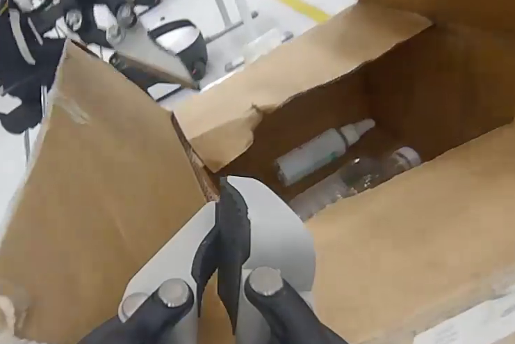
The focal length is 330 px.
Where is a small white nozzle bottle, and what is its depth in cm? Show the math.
Location: (323, 148)
Opposite edges: (277, 176), (374, 121)
Apparent size = √((374 − 277)² + (176 − 121)²) = 112 px
Physical size ≈ 14.5 cm
Distance from the camera = focal length × physical size / apparent size = 330 × 14.5 / 112 = 42.7 cm
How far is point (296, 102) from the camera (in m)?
0.39
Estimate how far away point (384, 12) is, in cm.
30.3
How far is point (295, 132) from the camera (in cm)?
40.6
